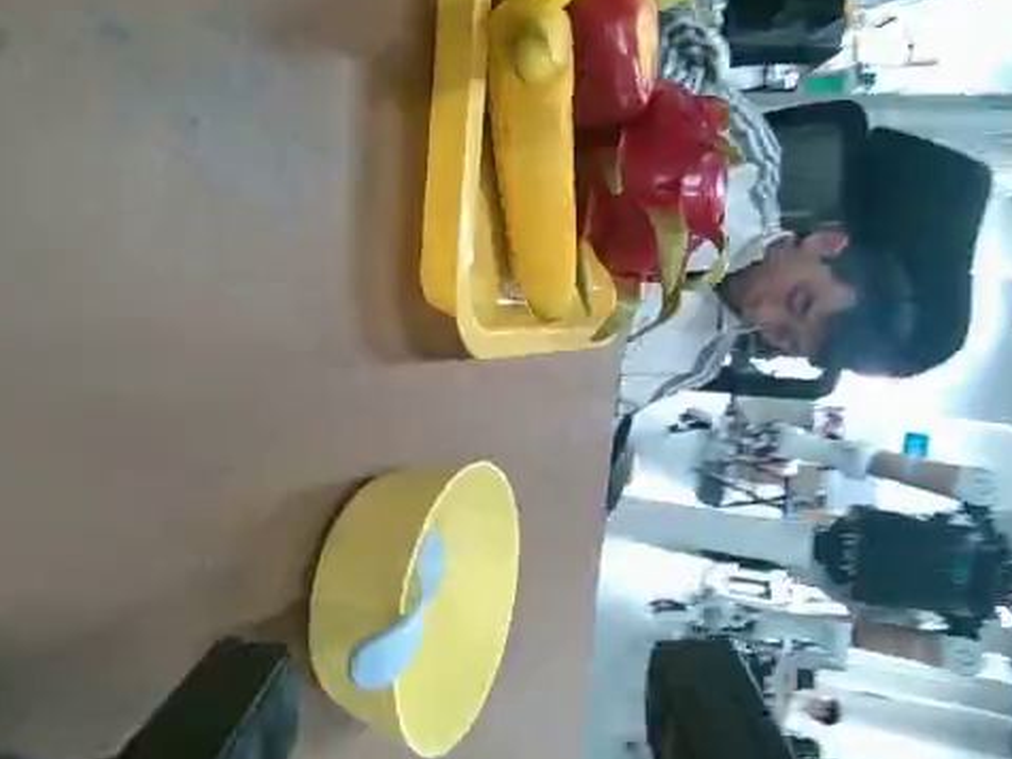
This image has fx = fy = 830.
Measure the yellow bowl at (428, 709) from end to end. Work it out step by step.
True size ≈ 9.9 cm
Opposite edges: (389, 737), (434, 471)
Size in the image = √((434 − 389)² + (737 − 471)²) = 270 px
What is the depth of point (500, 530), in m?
0.383
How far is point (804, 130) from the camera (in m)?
1.264
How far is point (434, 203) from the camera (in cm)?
35.6
